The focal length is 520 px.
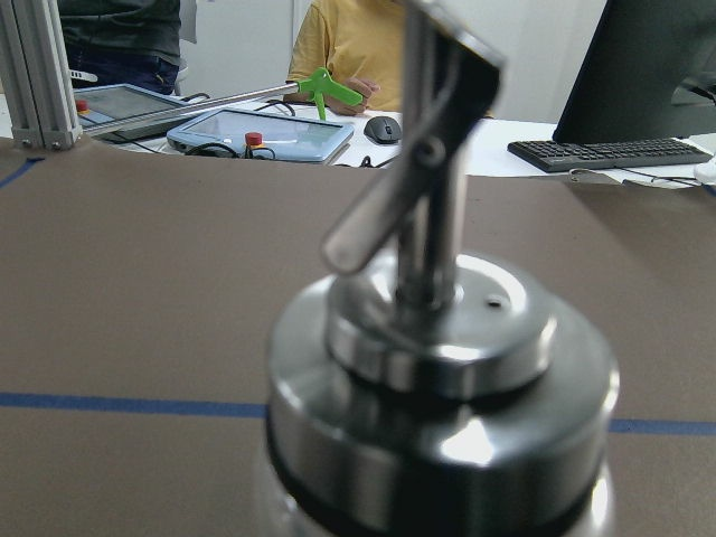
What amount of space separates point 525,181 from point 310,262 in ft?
1.11

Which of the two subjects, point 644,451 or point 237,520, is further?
point 644,451

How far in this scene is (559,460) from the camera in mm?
117

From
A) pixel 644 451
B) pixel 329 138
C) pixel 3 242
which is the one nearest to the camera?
pixel 644 451

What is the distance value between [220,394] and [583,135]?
593mm

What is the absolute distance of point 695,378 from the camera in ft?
1.13

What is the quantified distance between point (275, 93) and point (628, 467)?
99.9 cm

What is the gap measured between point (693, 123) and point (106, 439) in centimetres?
85.5

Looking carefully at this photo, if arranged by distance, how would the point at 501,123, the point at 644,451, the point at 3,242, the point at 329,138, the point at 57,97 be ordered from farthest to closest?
the point at 501,123
the point at 329,138
the point at 57,97
the point at 3,242
the point at 644,451

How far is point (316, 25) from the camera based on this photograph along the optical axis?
55.13 inches

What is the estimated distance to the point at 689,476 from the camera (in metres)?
0.28

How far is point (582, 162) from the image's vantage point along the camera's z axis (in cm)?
100.9

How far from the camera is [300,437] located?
0.401 feet

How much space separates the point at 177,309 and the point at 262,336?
67mm

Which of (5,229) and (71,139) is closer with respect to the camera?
(5,229)

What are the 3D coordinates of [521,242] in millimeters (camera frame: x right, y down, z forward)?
(157, -24, 500)

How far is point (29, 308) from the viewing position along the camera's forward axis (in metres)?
0.35

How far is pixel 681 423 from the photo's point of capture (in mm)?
308

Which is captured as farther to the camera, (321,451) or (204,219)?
(204,219)

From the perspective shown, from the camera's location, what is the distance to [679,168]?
3.515 ft

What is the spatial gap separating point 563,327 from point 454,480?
5.7 centimetres

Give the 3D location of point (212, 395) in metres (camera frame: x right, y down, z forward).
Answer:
(-0.084, 0.074, 0.297)

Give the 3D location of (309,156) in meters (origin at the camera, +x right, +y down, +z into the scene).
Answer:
(-0.084, -0.187, 0.873)
